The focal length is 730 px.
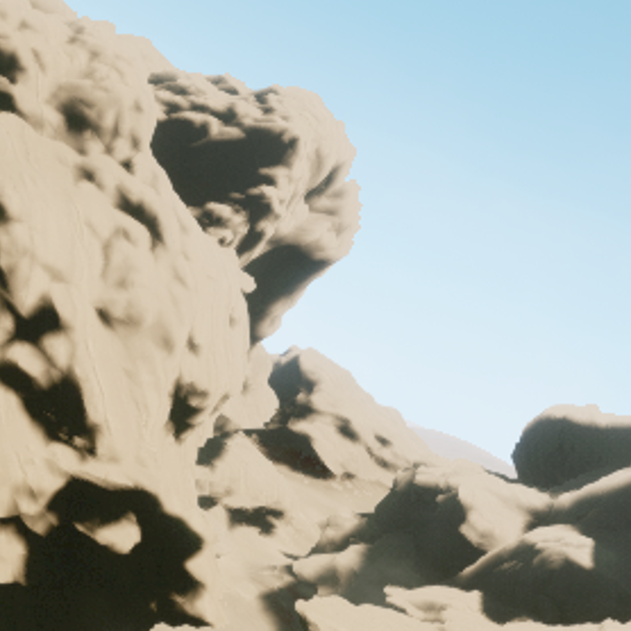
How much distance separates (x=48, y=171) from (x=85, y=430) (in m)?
16.2

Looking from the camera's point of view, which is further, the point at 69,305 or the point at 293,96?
the point at 293,96

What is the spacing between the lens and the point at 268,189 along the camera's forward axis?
62854 mm

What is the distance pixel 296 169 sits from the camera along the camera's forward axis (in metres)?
65.7

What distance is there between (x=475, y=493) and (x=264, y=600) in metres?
23.8

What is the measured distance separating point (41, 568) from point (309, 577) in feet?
149

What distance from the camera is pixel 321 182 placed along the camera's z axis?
248 ft

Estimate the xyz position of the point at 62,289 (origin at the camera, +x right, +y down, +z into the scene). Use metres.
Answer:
(-12.73, -1.18, 36.92)

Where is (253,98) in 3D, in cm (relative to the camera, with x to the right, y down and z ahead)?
(-556, -1903, 6694)

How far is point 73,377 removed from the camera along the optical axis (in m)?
35.0

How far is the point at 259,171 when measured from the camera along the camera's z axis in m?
62.9

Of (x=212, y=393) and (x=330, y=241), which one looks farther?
(x=330, y=241)

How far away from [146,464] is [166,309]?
31.2ft

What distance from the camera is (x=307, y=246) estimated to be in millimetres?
72695

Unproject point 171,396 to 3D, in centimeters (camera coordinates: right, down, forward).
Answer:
(-840, 482, 4213)

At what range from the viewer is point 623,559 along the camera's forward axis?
60454 millimetres

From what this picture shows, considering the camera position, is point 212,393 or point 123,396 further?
point 212,393

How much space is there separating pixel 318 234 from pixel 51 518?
151 feet

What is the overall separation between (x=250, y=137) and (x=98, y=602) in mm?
41681

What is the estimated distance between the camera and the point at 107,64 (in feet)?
163

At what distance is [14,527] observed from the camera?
3023 cm

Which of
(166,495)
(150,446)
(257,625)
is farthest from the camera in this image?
(257,625)

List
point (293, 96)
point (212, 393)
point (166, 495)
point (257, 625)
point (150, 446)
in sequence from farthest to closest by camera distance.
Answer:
1. point (293, 96)
2. point (257, 625)
3. point (212, 393)
4. point (150, 446)
5. point (166, 495)
